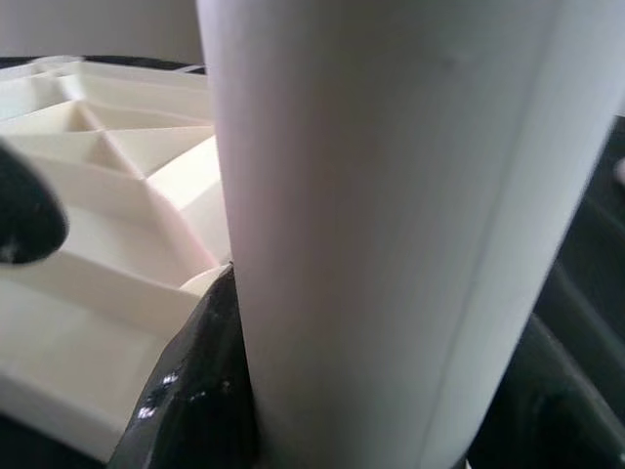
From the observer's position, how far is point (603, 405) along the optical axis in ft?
0.185

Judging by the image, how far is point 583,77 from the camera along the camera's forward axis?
44 mm

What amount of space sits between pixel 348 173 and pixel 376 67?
0.012m

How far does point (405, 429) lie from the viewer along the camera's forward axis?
5.4cm

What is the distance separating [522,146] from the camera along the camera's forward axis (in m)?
0.046

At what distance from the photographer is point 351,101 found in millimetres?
44

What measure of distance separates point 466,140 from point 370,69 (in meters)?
0.013

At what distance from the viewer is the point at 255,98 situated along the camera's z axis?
0.048 metres

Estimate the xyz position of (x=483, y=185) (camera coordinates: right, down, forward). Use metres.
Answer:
(0.020, -0.005, 0.047)

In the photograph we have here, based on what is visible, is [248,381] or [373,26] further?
[248,381]

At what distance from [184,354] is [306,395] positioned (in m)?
0.020

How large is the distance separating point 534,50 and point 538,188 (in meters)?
0.016

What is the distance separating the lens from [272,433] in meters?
0.061

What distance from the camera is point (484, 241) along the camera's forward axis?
51 millimetres

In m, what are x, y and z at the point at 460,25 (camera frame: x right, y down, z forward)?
(0.015, -0.021, 0.040)

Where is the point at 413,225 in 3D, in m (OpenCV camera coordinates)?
(0.012, 0.000, 0.049)

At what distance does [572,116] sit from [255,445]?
2.55 inches

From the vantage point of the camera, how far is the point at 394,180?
0.046m
